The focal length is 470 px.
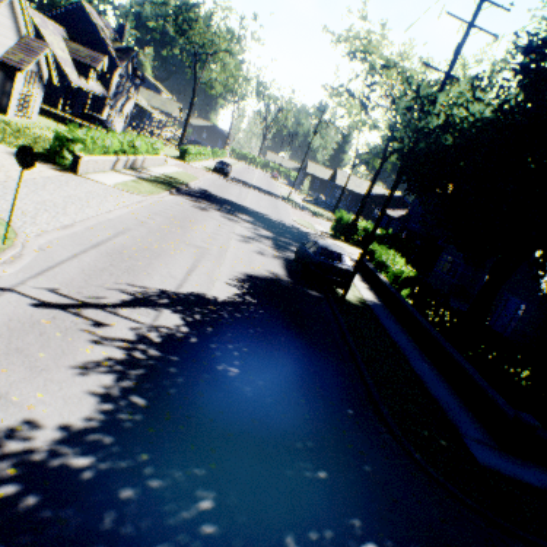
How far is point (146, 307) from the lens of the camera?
423 inches

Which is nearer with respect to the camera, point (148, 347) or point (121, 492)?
point (121, 492)

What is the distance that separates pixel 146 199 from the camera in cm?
2329

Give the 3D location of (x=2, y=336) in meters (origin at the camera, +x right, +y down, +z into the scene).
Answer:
(-4.33, 1.01, 7.36)

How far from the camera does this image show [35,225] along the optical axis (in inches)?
511

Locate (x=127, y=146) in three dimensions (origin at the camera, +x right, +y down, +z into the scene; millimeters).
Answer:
(-9321, -8047, 29934)

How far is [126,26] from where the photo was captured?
193ft

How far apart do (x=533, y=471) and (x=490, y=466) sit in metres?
1.42

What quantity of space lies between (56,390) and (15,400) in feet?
2.00

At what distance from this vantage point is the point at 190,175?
41.4m

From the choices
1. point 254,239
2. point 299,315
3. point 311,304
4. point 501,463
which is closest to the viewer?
point 501,463

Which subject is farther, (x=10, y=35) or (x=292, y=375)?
(x=10, y=35)

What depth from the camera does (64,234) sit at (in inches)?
523

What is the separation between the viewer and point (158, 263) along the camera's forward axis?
14.2m

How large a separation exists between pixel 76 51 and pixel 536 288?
4406 cm

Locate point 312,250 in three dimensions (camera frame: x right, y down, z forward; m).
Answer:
(1.76, -1.01, 21.02)

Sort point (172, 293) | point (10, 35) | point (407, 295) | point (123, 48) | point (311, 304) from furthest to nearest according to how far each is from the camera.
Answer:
point (123, 48) → point (10, 35) → point (407, 295) → point (311, 304) → point (172, 293)

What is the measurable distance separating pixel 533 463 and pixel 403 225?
45684mm

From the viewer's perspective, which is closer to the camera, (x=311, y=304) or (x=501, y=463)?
(x=501, y=463)

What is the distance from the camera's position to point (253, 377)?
955cm

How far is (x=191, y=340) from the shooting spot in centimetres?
1002

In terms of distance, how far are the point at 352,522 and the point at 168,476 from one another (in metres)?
2.68

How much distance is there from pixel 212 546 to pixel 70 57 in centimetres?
4913
